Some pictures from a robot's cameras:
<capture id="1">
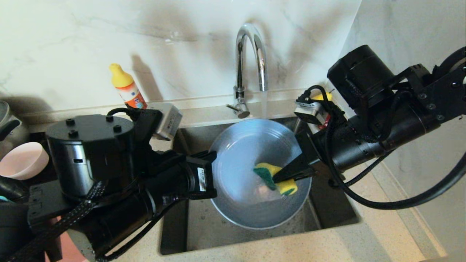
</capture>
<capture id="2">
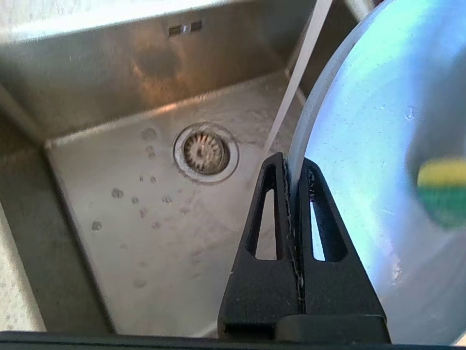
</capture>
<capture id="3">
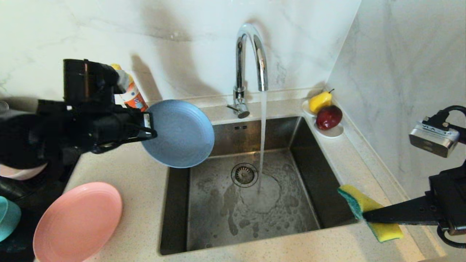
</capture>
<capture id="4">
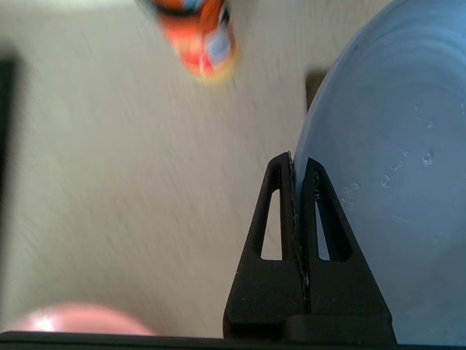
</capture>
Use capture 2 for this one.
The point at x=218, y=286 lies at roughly 510 mm from the camera.
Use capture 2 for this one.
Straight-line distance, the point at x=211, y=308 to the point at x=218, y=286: 34 mm.
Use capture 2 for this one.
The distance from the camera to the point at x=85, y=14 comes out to 380 mm.
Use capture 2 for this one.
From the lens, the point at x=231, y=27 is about 499 mm away.
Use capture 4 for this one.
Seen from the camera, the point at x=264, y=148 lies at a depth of 292 mm.
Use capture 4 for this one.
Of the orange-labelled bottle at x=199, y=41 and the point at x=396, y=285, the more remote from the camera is the orange-labelled bottle at x=199, y=41.
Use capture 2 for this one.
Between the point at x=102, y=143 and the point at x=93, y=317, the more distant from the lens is the point at x=102, y=143.
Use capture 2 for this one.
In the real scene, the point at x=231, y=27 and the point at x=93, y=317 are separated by 451 mm, point to point.
